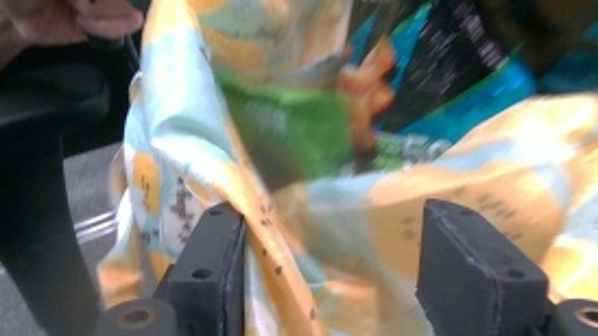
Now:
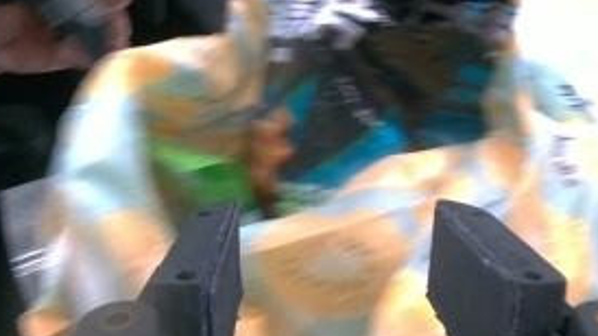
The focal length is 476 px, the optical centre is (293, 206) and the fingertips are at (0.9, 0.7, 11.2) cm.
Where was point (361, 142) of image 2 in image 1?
[481, 86]
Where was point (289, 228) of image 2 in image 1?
[405, 182]
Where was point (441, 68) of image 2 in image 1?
out of view
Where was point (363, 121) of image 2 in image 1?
[486, 60]
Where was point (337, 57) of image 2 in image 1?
out of view
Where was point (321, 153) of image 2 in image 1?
[431, 100]
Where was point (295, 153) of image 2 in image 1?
[397, 100]
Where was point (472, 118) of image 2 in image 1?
out of view
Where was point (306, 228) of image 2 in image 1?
[428, 182]
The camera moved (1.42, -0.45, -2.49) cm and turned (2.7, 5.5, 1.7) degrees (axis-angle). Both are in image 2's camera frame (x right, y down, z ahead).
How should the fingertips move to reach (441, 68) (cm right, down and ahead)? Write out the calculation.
In image 1: out of view, so can't triangulate
Depth by eye ≈ 17.8 cm
Right of the camera = (x - centre x) · depth / focal length = (441 - 293) · 17.8 / 476 = 5.5 cm
Down from the camera = (y - centre y) · depth / focal length = (68 - 206) · 17.8 / 476 = -5.2 cm
From the fingertips = (right, down, depth) - fingertips = (5.5, -5.2, 17.8) - (0.9, 0.7, 11.2) = (4.6, -5.9, 6.6) cm
Would the fingertips close on that exact spot? no
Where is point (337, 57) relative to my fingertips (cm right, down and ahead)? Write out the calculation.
In image 1: out of view, so can't triangulate
Depth by eye ≈ 17.4 cm
Right of the camera = (x - centre x) · depth / focal length = (337 - 293) · 17.4 / 476 = 1.6 cm
Down from the camera = (y - centre y) · depth / focal length = (57 - 206) · 17.4 / 476 = -5.4 cm
From the fingertips = (right, down, depth) - fingertips = (1.6, -5.4, 17.4) - (0.9, 0.7, 11.2) = (0.7, -6.1, 6.2) cm
Would the fingertips close on that exact spot? no
